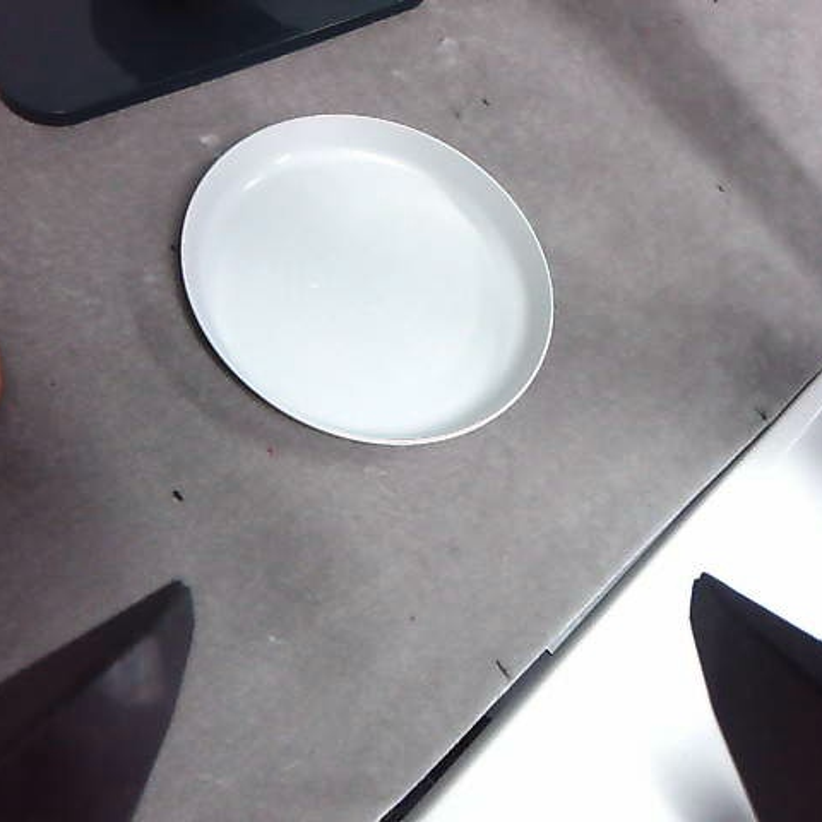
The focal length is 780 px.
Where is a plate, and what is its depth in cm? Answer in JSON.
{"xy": [369, 283], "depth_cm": 39.2}
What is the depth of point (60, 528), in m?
0.31
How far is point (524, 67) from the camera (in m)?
0.50
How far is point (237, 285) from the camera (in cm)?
36.6
